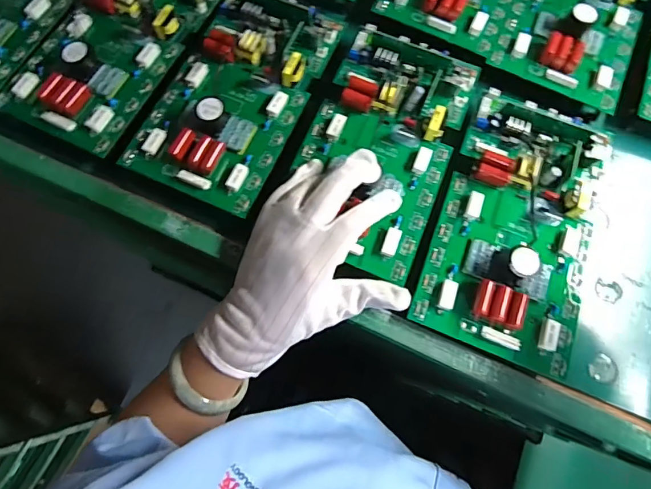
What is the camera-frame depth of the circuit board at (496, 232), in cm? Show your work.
Edge pixels: (561, 114), (485, 353)
Real size across the line of sight ≈ 20.8 cm
Size in pixels = sqrt((561 - 485)^2 + (353 - 114)^2) = 251 px
Focal length ≈ 440 px
Depth = focal length * real size / size in pixels = 440 * 20.8 / 251 = 36.5 cm
